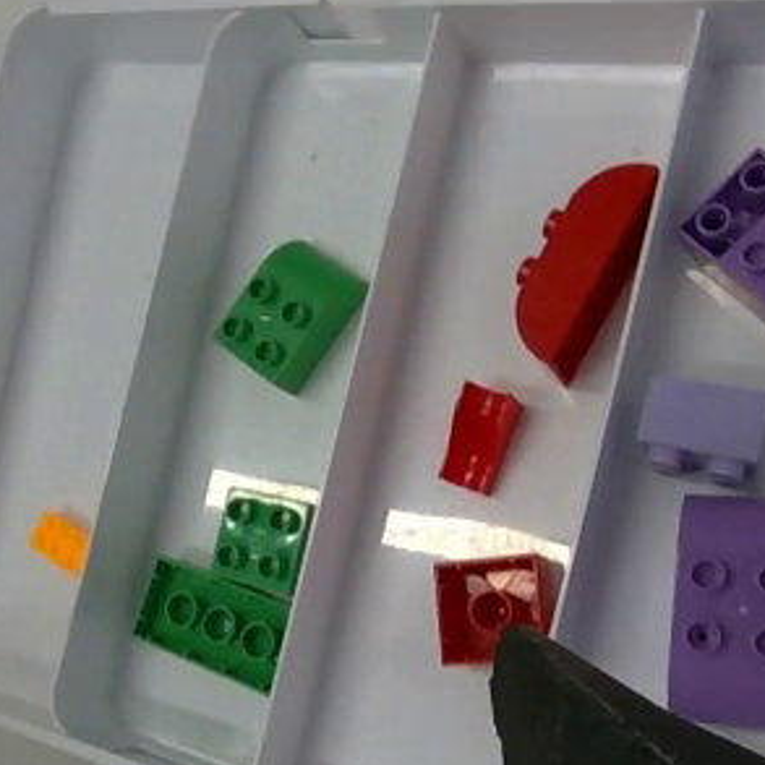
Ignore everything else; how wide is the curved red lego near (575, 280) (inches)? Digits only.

1.1

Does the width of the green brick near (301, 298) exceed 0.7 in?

Yes.

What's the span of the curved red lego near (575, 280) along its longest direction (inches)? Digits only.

2.4

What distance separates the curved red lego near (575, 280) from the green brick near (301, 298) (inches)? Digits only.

3.7

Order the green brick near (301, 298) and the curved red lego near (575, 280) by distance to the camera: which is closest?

curved red lego

